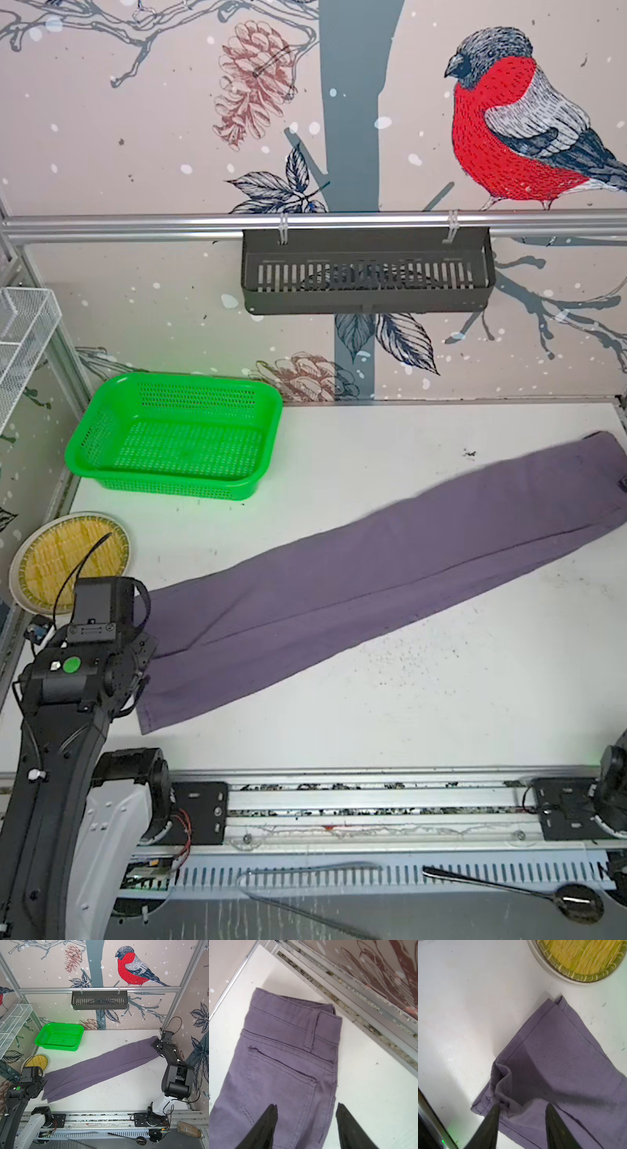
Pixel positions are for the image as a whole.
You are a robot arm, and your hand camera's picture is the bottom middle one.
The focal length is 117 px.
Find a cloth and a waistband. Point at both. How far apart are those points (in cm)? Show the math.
Cloth: at (284, 1066), depth ≈ 18.0 cm
Waistband: at (284, 1020), depth ≈ 18.0 cm
Difference in the image plane ≈ 6.7 cm
Depth difference = 18.0 − 18.0 = 0.0 cm
Distance = √(difference in the image plane² + depth difference²) = √(6.7² + 0.0²) = 6.7 cm
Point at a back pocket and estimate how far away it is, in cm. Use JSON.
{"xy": [281, 1077], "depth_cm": 18.2}
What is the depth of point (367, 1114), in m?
0.158
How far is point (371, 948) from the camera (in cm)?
13.7
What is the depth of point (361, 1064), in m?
0.166
